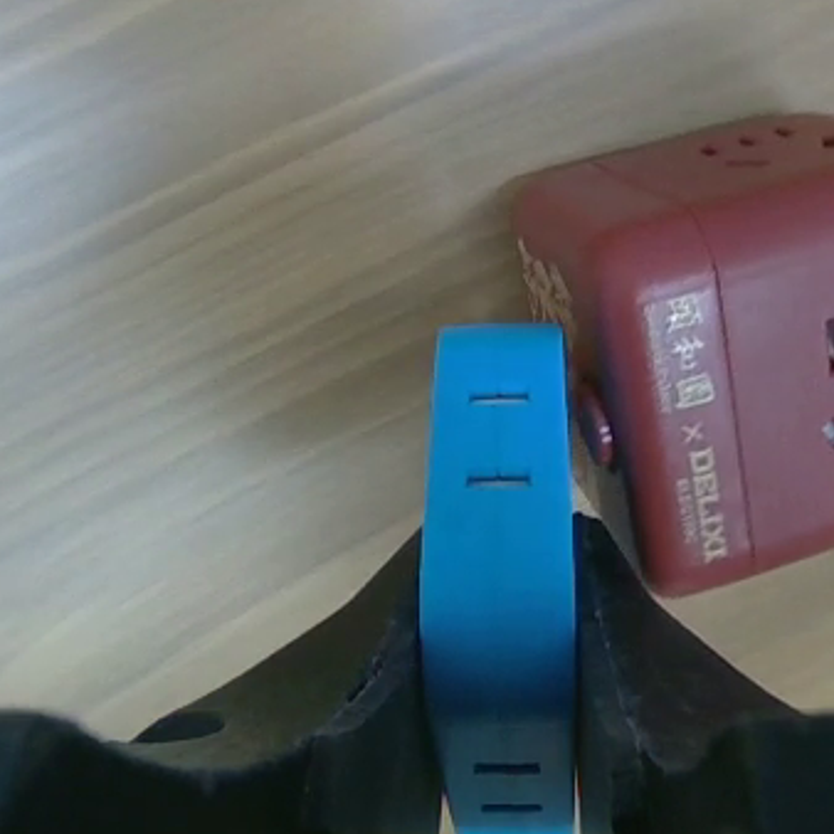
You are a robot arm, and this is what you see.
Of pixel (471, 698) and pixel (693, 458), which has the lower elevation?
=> Pixel (693, 458).
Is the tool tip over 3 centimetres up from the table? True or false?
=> True.
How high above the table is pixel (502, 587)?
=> About 8.0 centimetres.
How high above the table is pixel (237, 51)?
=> About 0.0 centimetres.
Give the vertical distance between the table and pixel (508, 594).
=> About 8.1 centimetres.
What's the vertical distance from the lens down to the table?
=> About 17.0 centimetres.
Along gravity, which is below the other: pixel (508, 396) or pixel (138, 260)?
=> Pixel (138, 260).
